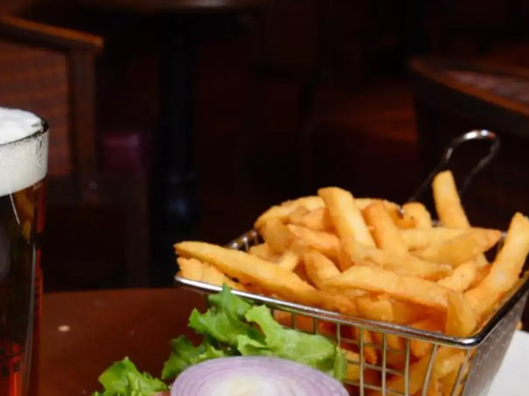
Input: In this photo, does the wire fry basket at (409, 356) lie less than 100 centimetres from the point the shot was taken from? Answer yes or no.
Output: Yes.
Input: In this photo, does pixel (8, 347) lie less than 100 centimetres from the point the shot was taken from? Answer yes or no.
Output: Yes.
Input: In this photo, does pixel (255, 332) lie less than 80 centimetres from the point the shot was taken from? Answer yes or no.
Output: Yes.
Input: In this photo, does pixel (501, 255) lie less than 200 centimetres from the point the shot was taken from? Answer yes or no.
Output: Yes.
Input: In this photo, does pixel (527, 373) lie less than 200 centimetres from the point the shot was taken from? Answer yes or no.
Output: Yes.
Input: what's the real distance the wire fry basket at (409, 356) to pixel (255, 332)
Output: Roughly 6 centimetres.
